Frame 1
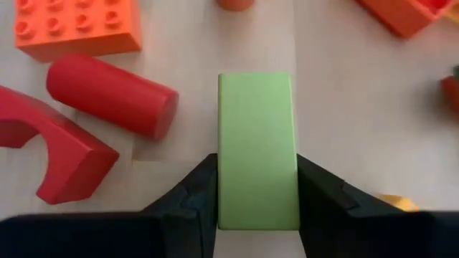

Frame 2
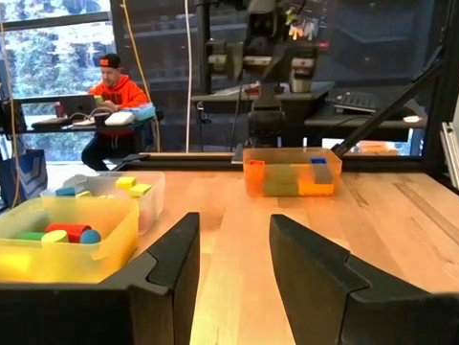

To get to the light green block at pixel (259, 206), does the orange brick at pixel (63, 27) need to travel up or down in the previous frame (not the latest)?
Down.

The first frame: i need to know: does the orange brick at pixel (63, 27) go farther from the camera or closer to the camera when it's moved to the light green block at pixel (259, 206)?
Closer.

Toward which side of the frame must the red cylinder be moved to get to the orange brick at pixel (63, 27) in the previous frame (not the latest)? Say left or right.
Left.

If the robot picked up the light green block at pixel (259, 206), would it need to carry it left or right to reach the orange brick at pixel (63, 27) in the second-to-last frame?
Left.

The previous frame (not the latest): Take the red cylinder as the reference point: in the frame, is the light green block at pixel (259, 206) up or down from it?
Down.

